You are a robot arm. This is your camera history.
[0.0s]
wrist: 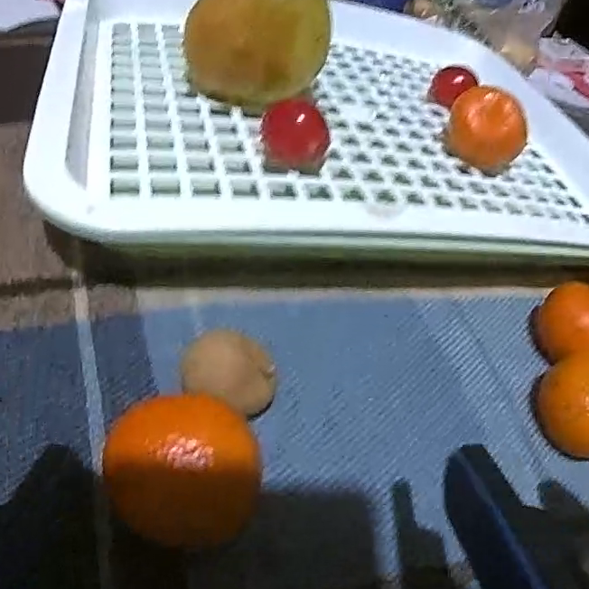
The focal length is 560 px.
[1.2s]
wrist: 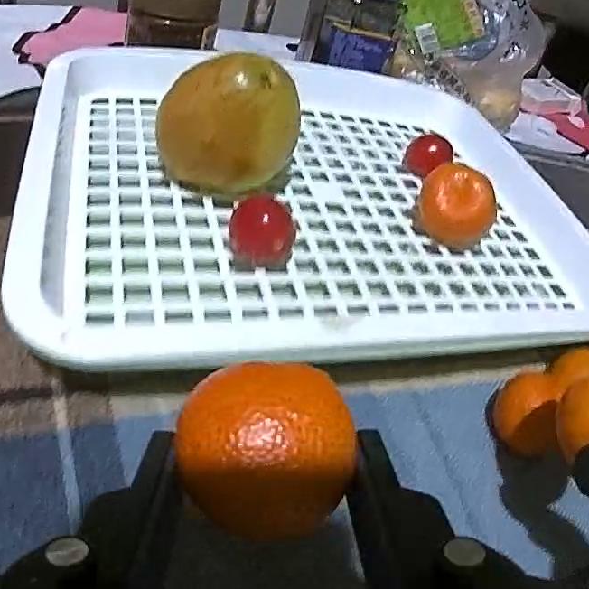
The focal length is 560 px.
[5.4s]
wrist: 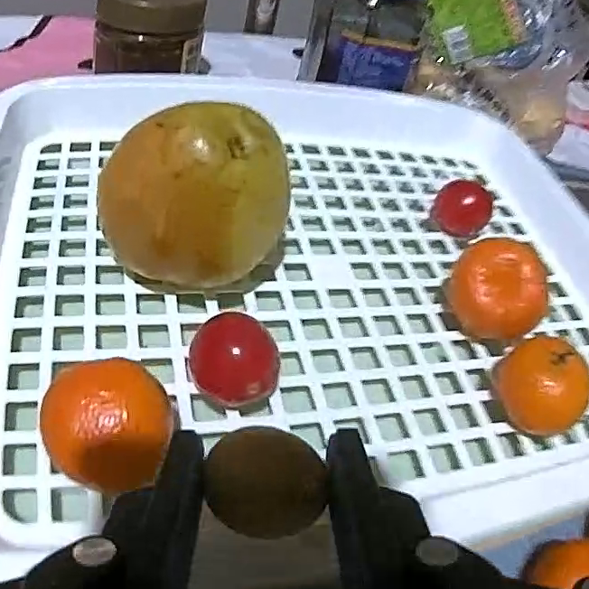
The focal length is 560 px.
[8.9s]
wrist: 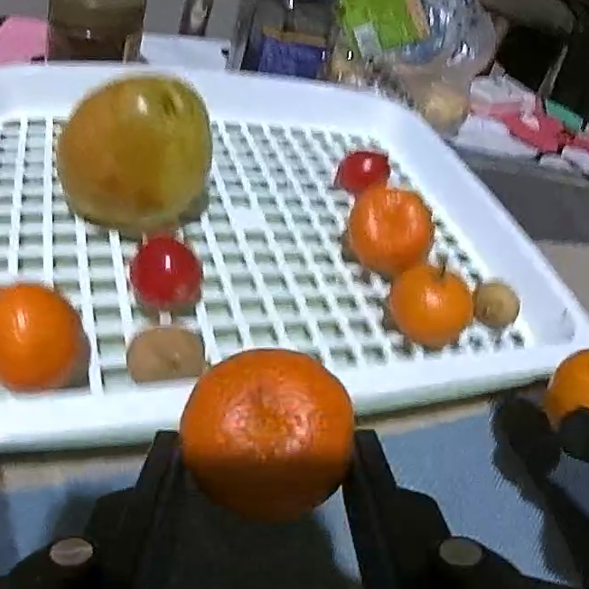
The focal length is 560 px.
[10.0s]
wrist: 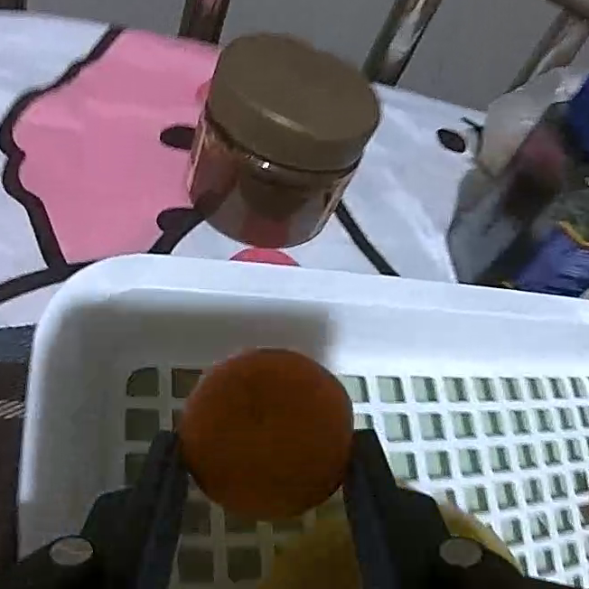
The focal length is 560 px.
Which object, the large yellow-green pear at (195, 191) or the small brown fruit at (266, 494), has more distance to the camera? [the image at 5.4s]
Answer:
the large yellow-green pear
